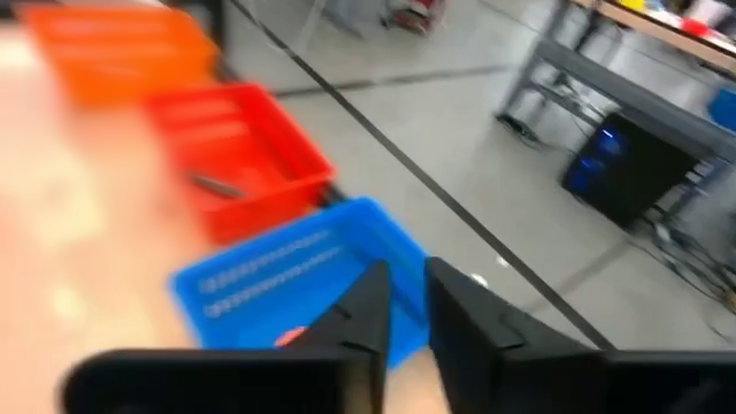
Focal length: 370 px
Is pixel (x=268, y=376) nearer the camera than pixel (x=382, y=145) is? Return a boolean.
true
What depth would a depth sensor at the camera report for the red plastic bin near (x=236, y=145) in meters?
around 0.38 meters
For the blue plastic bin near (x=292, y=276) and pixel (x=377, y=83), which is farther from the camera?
pixel (x=377, y=83)
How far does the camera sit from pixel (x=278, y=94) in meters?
around 2.11 meters
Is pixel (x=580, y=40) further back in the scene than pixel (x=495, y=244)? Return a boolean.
true
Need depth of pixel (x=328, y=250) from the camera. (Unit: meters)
around 0.30 meters
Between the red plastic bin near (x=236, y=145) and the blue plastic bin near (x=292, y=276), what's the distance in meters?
around 0.17 meters
